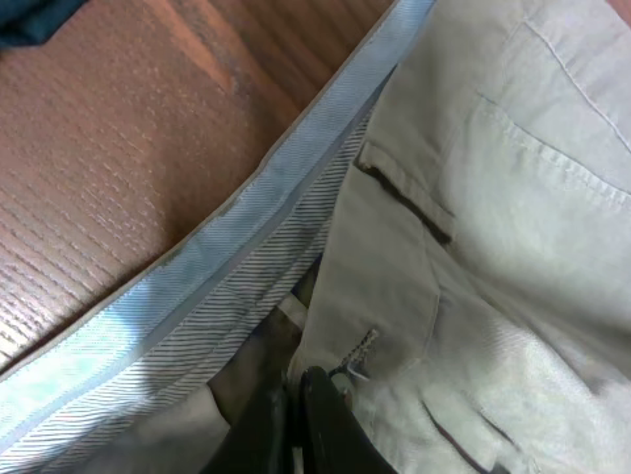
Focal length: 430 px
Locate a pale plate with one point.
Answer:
not in frame
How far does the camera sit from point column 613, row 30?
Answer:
~22.8 cm
